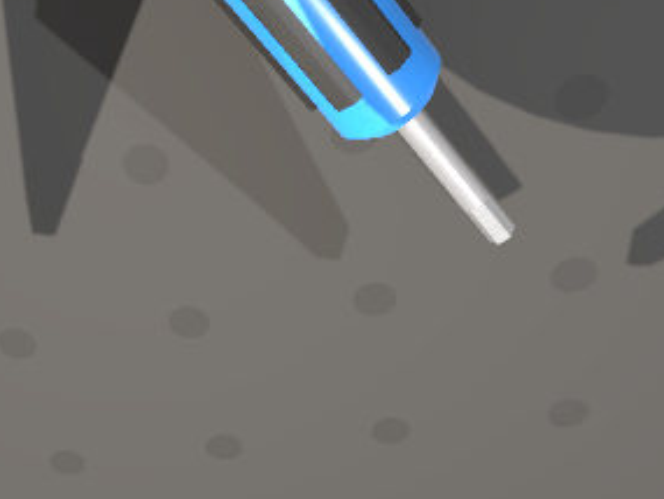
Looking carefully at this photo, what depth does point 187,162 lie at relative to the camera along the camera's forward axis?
0.607 ft

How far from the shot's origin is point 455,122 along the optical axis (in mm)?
184

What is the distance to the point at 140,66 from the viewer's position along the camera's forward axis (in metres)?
0.173

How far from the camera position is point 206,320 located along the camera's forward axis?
0.208 metres

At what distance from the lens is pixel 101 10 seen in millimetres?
166

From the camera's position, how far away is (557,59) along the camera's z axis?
17.8 centimetres

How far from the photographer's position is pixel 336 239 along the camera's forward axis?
0.198m

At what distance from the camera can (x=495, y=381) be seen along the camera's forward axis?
0.732ft

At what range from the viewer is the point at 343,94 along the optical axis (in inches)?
6.07
